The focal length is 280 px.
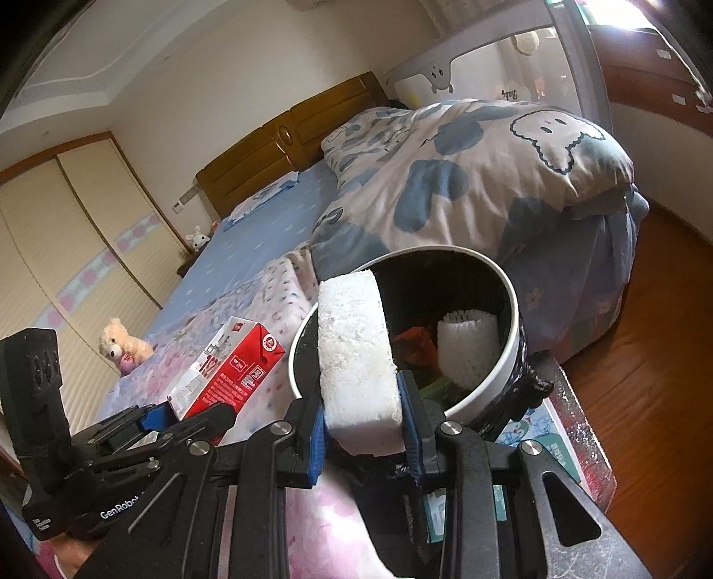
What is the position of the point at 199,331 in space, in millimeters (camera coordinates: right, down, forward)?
(-320, 51, 471)

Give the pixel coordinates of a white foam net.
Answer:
(468, 352)

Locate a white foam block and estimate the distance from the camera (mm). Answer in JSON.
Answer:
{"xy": [357, 352], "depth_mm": 103}

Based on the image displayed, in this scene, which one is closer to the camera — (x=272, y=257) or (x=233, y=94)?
(x=272, y=257)

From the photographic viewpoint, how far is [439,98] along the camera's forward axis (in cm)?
109.7

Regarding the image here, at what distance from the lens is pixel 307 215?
97.5 cm

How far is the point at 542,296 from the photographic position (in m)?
0.410

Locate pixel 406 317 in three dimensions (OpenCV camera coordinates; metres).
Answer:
(0.051, 0.014, 0.313)

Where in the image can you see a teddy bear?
(120, 348)

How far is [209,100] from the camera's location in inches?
63.04

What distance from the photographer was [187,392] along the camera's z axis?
0.476 feet

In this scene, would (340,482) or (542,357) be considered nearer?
(340,482)

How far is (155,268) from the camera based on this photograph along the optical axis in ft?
6.214

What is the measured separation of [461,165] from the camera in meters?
0.327

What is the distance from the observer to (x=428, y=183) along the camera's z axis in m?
0.352

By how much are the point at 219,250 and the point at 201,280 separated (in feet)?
1.119

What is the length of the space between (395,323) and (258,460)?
0.265 metres

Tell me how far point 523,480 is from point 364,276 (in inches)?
4.33

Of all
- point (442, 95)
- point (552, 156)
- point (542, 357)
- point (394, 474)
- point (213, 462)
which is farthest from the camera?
point (442, 95)

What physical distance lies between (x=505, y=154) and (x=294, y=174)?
1.971 meters
